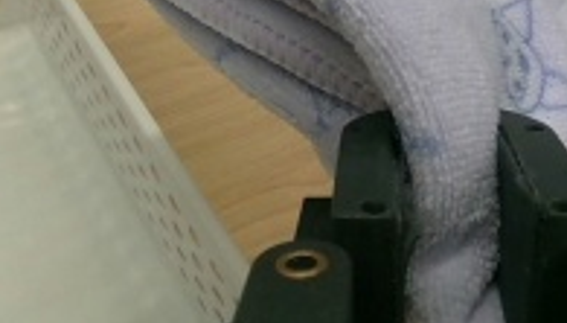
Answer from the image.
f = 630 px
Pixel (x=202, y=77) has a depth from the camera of 35.5cm.
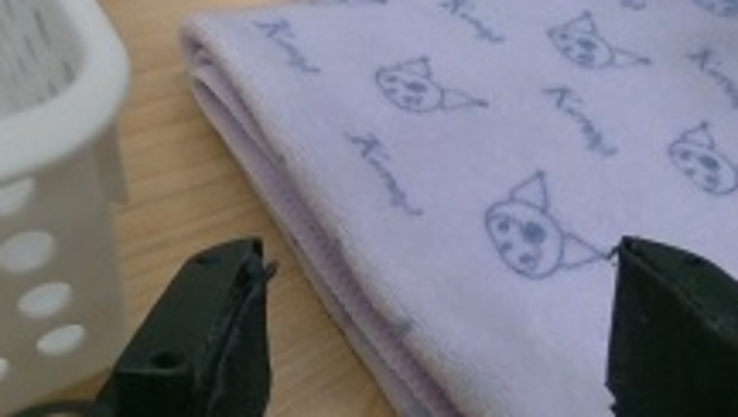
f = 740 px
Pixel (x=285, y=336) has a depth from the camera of 17.4cm.
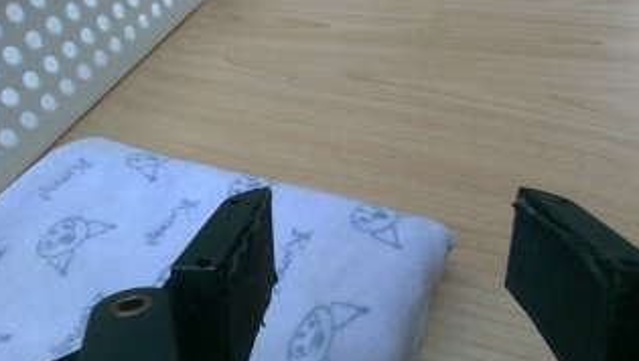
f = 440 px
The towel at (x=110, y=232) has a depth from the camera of 18.4cm.
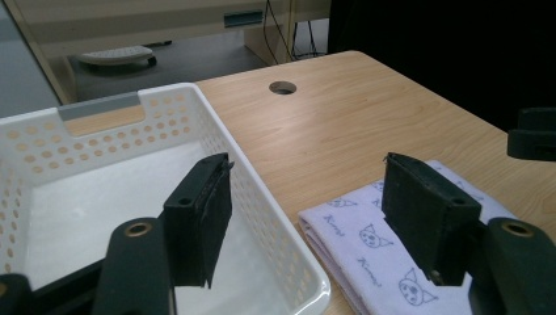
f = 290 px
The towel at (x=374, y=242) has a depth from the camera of 25.7cm.
